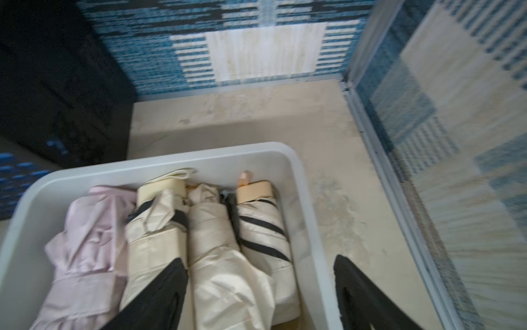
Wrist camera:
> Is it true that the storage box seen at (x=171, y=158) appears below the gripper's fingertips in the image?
No.
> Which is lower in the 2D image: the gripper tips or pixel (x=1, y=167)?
The gripper tips.
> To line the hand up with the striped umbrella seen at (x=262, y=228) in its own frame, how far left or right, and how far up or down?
0.1 centimetres right, 9.0 centimetres down.
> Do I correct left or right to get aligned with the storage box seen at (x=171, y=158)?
Left.
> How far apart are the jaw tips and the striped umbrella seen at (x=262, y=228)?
14.7 centimetres.
